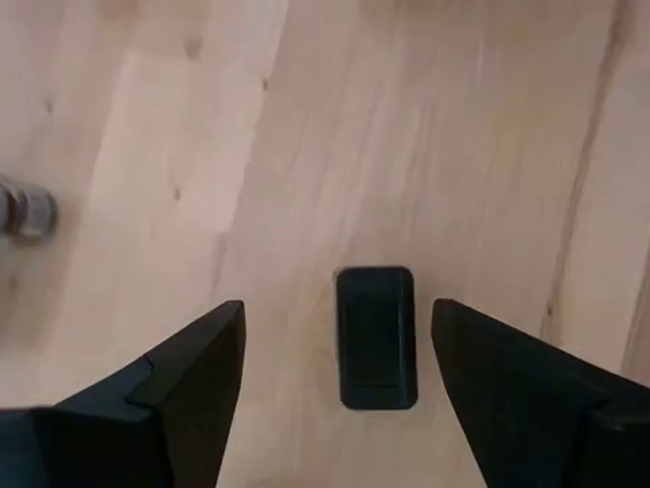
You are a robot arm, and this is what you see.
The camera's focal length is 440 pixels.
By my estimate, the spot at pixel (259, 368) is 25.5 cm from the camera.
Of the pair the spot at pixel (466, 418) and the spot at pixel (309, 404), the one farther out is the spot at pixel (309, 404).
The camera sees the spot at pixel (305, 370) at a depth of 25.5 cm.
The spot at pixel (50, 359) lies at roughly 25.3 cm from the camera.
The camera's distance to the spot at pixel (157, 195) comes out to 26.0 cm.
